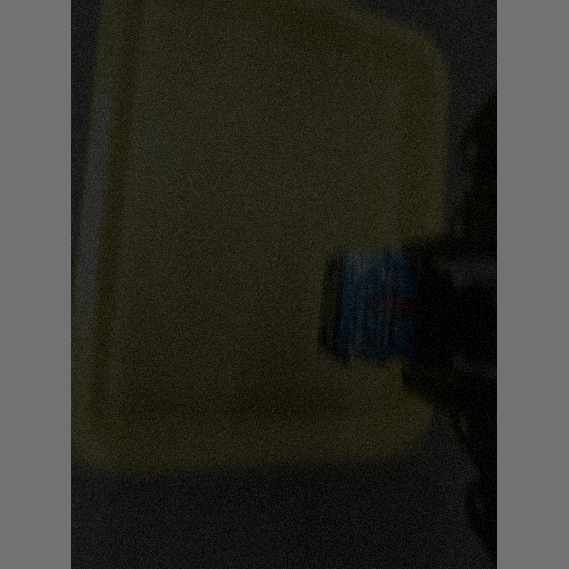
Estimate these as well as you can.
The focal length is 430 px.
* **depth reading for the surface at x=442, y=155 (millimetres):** 351
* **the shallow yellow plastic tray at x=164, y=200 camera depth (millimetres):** 290
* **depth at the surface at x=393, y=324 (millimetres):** 132
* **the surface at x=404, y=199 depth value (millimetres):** 361
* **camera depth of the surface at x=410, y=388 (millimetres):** 152
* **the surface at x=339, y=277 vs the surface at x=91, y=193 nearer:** surface at x=339, y=277
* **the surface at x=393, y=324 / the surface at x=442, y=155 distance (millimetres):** 266
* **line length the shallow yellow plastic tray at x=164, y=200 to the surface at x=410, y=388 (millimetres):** 208
